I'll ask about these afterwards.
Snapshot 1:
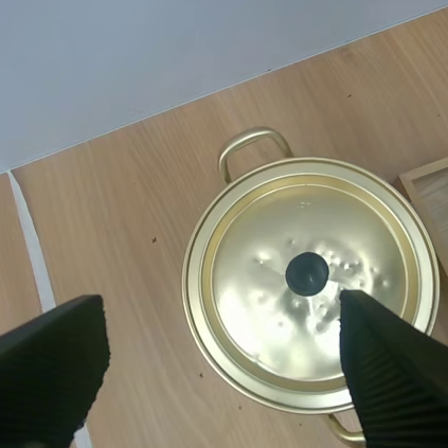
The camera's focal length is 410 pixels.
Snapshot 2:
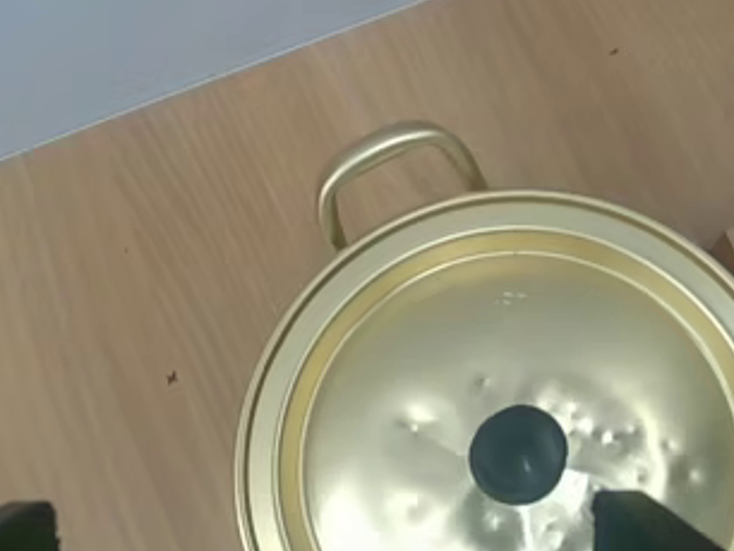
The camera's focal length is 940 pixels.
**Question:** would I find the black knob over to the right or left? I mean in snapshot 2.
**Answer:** right

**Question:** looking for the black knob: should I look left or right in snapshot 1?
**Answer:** right

